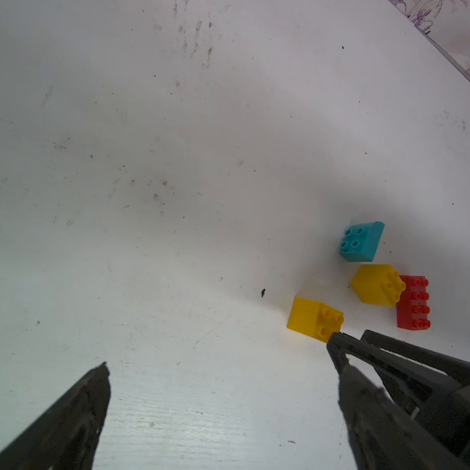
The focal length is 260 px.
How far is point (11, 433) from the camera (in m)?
0.182
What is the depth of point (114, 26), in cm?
23.7
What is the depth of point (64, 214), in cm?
20.6
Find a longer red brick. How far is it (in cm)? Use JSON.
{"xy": [413, 302], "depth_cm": 33.6}
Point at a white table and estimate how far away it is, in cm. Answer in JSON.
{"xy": [57, 204], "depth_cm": 20.5}
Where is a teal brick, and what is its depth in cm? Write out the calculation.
Location: (360, 241)
Edges: (353, 261), (366, 223)
Span in pixels = √((366 − 353)² + (261 − 223)²) = 40 px
Actual span ≈ 4.4 cm
Depth = focal length × actual span / span in pixels = 260 × 4.4 / 40 = 28.6 cm
